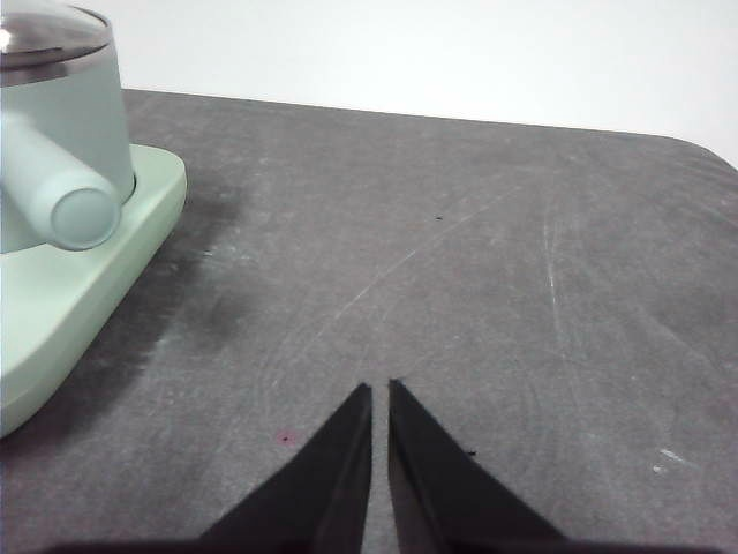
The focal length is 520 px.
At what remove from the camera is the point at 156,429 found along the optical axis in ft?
0.809

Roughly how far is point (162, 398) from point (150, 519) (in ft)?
0.213

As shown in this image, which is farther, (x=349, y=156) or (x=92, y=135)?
(x=349, y=156)

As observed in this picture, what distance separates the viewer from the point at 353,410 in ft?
0.345

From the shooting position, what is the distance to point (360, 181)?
1.648ft

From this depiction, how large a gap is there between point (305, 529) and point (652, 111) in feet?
2.458

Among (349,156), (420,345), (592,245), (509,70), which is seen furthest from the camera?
(509,70)

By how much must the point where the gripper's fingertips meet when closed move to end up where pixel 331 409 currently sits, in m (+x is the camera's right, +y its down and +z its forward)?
(-0.025, 0.039, 0.144)

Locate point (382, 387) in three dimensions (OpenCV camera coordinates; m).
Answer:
(0.002, 0.061, 0.282)

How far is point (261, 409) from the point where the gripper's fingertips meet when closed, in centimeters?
15.6

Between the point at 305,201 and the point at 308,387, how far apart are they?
222 mm

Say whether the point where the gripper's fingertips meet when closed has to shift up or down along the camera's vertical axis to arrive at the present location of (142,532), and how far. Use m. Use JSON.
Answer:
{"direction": "down", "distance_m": 0.072}

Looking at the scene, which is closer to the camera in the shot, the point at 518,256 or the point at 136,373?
the point at 136,373

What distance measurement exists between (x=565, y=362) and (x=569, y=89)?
1.561 ft

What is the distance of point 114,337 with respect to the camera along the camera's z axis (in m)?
0.295

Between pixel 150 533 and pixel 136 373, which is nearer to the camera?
pixel 150 533

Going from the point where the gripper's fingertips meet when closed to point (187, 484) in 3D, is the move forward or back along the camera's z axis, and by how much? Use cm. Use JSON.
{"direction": "forward", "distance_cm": 10.2}

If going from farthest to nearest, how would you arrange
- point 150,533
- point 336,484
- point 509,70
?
point 509,70
point 150,533
point 336,484

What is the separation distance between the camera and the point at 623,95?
0.667m

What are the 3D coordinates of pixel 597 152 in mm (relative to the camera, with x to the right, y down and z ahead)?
(267, -149, 635)

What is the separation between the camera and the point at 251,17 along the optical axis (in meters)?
0.634

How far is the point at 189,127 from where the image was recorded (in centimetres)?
58.0

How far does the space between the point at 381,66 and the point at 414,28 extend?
60 mm

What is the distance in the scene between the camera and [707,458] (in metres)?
0.262

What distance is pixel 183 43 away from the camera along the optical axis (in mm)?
651

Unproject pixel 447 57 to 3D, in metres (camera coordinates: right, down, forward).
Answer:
(0.087, -0.273, 0.652)

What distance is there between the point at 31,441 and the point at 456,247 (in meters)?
0.298
